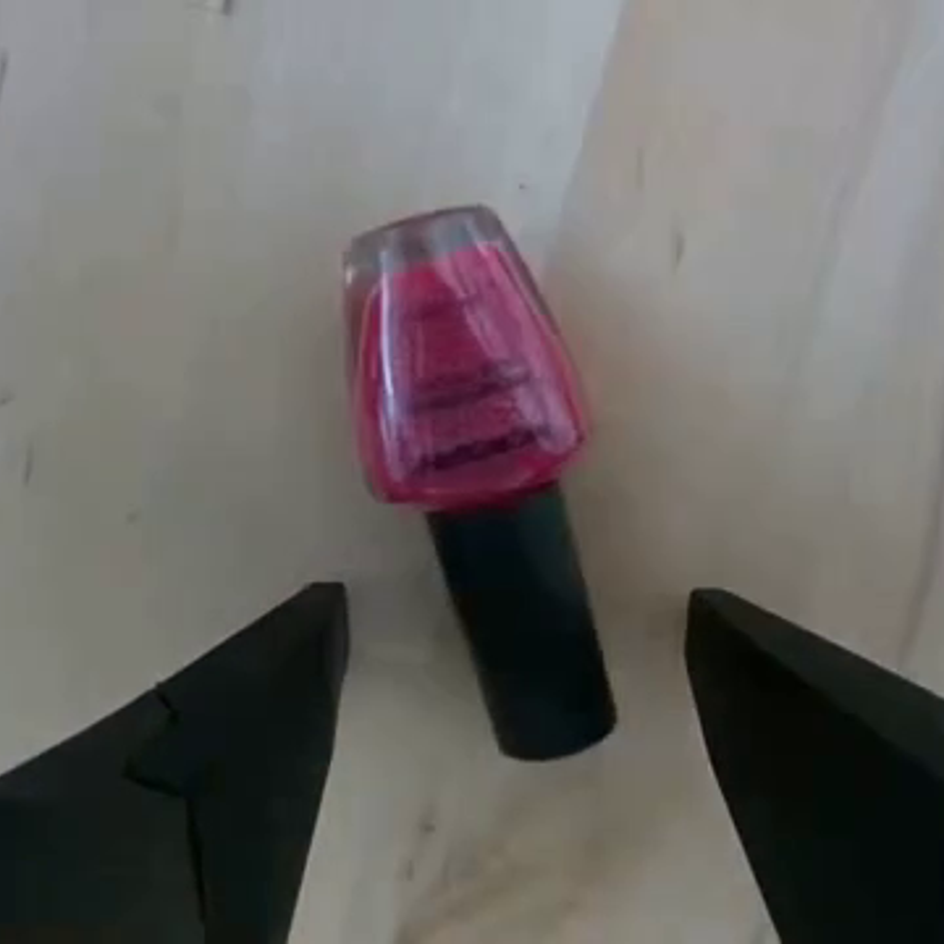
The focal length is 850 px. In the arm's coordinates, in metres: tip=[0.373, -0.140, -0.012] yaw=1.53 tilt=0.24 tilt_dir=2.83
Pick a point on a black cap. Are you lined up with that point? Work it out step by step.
Black cap: at (533, 630)
Spot straight below the gripper: (521, 618)
Offset right in the picture ≈ -0.001 m
Offset up in the picture ≈ 0.003 m
Picture right, in the arm's axes = (cos(yaw), sin(yaw)) = (cos(1.53), sin(1.53)) = (0.041, 0.999)
Picture up, in the arm's axes = (-sin(yaw), cos(yaw)) = (-0.999, 0.041)
Move = offset right × picture right + offset up × picture up = -0.001 × (0.041, 0.999) + 0.003 × (-0.999, 0.041) = (-0.003, -0.001) m
Goal = tip + move = (0.373, -0.140) + (-0.003, -0.001) = (0.370, -0.141) m
Distance to move = √((-0.003)² + (-0.001)²) = 0.003 m
Lined up (within 0.02 m)? 0.003 < 0.02, so yes
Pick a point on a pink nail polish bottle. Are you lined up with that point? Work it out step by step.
Pink nail polish bottle: at (468, 392)
Spot straight below the gripper: (521, 618)
Offset right in the picture ≈ -0.009 m
Offset up in the picture ≈ 0.030 m
Picture right, in the arm's axes = (cos(yaw), sin(yaw)) = (cos(1.53), sin(1.53)) = (0.041, 0.999)
Picture up, in the arm's axes = (-sin(yaw), cos(yaw)) = (-0.999, 0.041)
Move = offset right × picture right + offset up × picture up = -0.009 × (0.041, 0.999) + 0.030 × (-0.999, 0.041) = (-0.030, -0.008) m
Goal = tip + move = (0.373, -0.140) + (-0.030, -0.008) = (0.343, -0.148) m
Distance to move = √((-0.030)² + (-0.008)²) = 0.031 m
Lined up (within 0.02 m)? 0.031 ≥ 0.02, so no
